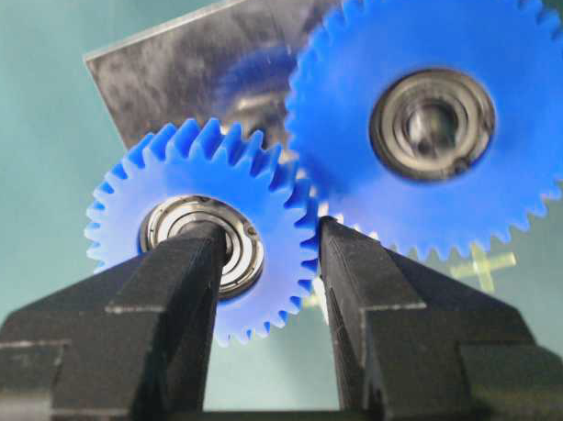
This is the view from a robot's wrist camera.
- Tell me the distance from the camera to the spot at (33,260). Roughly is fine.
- about 29 centimetres
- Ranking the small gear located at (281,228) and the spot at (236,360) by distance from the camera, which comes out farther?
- the spot at (236,360)
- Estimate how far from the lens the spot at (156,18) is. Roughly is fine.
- about 23 centimetres
